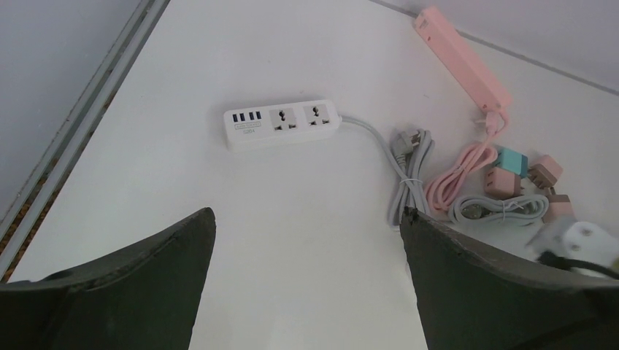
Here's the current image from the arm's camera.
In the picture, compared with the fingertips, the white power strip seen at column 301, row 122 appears higher.
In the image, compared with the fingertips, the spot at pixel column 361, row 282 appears lower.
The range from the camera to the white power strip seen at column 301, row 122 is 43.2 cm.
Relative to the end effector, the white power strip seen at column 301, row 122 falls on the left.
